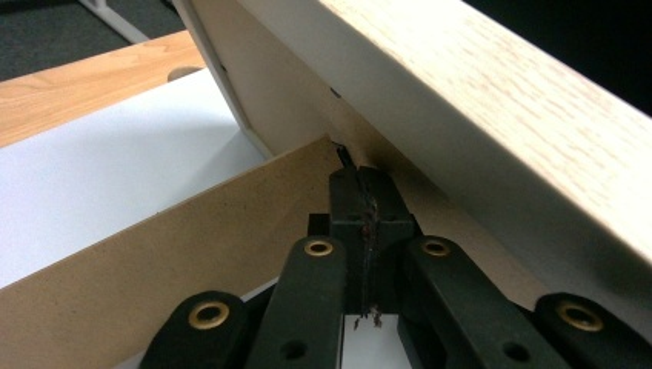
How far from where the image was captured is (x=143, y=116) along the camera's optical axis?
283 millimetres

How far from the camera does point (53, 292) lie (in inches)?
4.96

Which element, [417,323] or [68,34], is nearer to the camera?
[417,323]

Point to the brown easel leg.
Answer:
[176,260]

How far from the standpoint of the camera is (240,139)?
0.962ft

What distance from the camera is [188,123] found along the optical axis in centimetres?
28.9

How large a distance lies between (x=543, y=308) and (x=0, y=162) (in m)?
0.31

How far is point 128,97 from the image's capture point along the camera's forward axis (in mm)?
319

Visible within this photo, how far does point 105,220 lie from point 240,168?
3.94 inches

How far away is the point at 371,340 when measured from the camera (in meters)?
0.21

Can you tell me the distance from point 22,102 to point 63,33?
1.41m

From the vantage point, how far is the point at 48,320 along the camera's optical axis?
131 mm

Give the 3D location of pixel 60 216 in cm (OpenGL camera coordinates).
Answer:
(-16.8, -2.0, -20.9)

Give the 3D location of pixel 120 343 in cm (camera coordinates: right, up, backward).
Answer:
(-9.9, -7.6, -15.9)

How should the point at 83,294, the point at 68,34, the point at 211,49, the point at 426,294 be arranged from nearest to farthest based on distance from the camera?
the point at 426,294 → the point at 83,294 → the point at 211,49 → the point at 68,34

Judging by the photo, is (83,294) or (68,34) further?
(68,34)

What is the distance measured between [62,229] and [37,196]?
0.108 feet

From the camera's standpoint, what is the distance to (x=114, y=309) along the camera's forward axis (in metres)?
0.14
